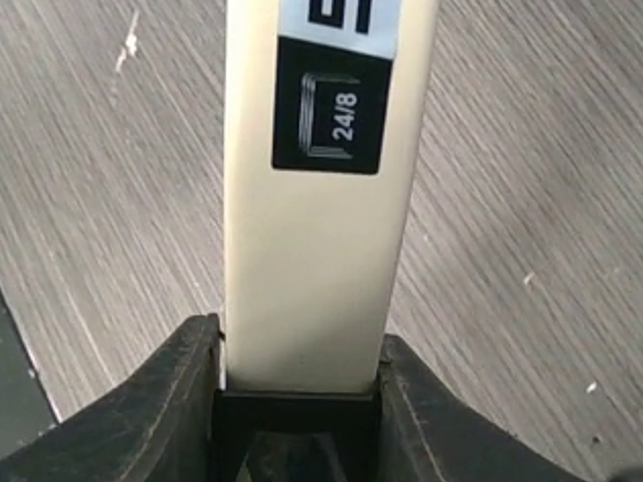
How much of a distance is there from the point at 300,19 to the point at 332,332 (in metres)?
0.048

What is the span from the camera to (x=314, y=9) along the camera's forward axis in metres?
0.095

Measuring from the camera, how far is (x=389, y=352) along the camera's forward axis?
12.9cm

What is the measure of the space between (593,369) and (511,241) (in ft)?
0.138

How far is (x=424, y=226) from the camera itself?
0.795 feet

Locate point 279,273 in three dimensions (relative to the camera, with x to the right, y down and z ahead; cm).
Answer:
(-0.6, 0.5, 11.6)

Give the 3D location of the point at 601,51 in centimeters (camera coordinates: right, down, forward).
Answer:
(7.8, -5.3, 22.5)

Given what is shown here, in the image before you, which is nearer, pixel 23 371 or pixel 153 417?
pixel 153 417

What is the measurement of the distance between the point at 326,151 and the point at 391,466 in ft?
0.150

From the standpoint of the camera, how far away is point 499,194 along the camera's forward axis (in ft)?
0.767

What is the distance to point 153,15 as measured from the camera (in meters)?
0.291

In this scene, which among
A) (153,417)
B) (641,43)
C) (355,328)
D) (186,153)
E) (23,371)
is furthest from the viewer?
(23,371)

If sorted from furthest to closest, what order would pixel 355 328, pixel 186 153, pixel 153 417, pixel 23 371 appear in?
1. pixel 23 371
2. pixel 186 153
3. pixel 355 328
4. pixel 153 417

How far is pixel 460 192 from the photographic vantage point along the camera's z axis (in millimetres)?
239

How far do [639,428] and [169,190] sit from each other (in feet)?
0.556

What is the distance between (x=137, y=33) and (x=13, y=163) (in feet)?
0.244

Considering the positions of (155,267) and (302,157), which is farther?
(155,267)

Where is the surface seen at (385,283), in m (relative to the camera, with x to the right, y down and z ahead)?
(0.009, 0.006, 0.118)

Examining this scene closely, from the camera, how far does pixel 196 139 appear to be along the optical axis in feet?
0.916

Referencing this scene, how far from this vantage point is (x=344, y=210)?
0.363ft

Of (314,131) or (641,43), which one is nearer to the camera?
(314,131)

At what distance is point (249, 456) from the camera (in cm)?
12.8

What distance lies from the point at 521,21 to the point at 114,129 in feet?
0.491
